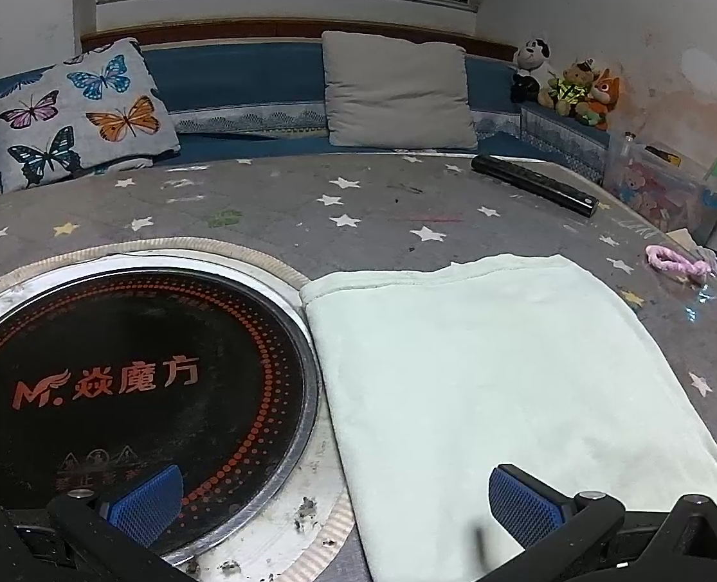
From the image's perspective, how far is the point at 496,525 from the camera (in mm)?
169

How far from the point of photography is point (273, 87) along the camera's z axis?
5.611ft

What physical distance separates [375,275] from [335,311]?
4.3cm

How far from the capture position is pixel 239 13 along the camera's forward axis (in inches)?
81.35

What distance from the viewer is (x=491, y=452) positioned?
0.197 m

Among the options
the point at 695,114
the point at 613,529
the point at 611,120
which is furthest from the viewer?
the point at 611,120

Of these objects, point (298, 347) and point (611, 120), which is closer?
point (298, 347)

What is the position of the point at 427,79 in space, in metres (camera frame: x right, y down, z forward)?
(0.275, -0.842, 1.753)

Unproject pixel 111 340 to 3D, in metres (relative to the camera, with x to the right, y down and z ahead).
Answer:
(-0.152, 0.028, 0.266)

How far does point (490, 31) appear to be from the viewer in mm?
2376

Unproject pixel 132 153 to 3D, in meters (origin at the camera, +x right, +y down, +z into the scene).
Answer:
(-0.704, -0.455, 1.351)

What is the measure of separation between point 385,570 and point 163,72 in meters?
1.799

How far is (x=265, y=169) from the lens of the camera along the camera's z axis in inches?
20.12

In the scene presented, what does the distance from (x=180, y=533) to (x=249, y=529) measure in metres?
0.030

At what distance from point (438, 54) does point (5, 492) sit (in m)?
1.968

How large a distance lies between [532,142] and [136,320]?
6.604 ft

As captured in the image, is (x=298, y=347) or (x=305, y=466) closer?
(x=305, y=466)

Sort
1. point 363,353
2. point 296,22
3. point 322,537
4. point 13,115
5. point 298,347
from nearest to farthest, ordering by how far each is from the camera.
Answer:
point 322,537
point 363,353
point 298,347
point 13,115
point 296,22

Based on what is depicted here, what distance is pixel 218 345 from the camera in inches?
10.74

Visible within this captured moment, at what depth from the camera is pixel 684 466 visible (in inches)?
7.10

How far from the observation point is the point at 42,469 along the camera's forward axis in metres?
0.183

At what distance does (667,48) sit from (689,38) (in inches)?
4.61

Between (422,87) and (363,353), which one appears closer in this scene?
(363,353)
